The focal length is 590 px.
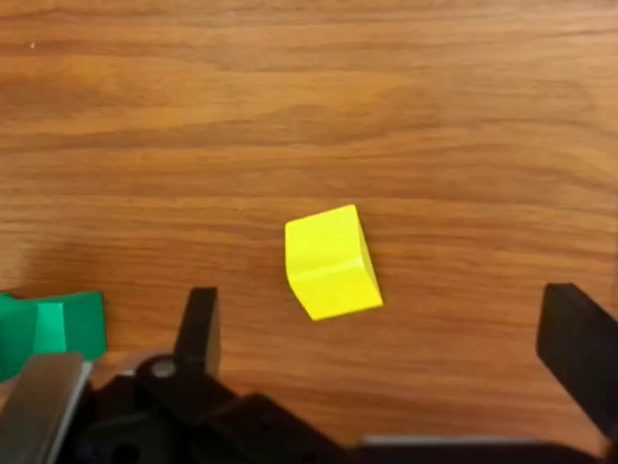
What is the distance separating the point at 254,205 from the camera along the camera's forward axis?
252mm

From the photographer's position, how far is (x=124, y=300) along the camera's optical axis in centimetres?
27.1

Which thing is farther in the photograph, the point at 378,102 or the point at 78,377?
the point at 378,102

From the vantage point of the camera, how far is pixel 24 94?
0.273 meters

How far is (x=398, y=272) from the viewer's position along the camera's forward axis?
241 millimetres

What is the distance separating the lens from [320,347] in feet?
0.826

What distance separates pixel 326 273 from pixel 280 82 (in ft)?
0.277

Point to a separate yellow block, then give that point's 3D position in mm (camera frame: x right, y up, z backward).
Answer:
[332,263], at (8, -11, -213)

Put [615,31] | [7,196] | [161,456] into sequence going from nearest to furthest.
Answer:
[161,456] → [615,31] → [7,196]

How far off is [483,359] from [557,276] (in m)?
0.043

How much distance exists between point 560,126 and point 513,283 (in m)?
0.061

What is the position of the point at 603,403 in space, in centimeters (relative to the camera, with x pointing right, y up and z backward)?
(6.5, -3.8, -13.4)

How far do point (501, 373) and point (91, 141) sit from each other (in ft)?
0.663

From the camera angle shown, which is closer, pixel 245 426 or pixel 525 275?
pixel 245 426

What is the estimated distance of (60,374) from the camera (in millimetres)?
105

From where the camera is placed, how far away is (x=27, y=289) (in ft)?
0.928

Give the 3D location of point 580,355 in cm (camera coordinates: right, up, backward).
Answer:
(6.4, -2.9, -14.4)

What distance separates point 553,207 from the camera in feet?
0.741
